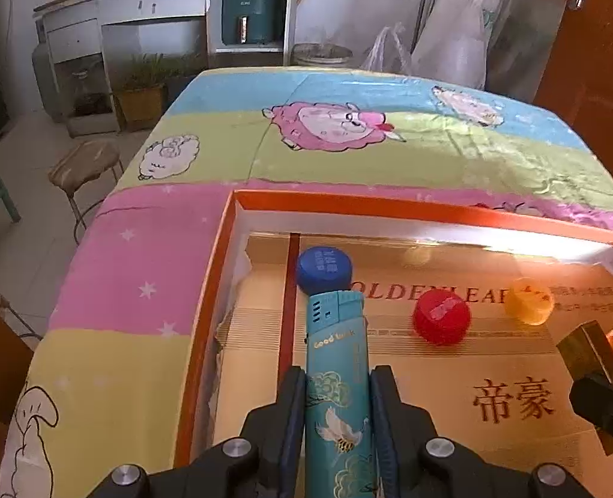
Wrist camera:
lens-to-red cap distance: 17.1 centimeters
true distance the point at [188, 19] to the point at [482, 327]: 179.6 centimeters
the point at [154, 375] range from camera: 16.1 centimeters
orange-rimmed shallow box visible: Y
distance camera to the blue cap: 19.2 centimeters
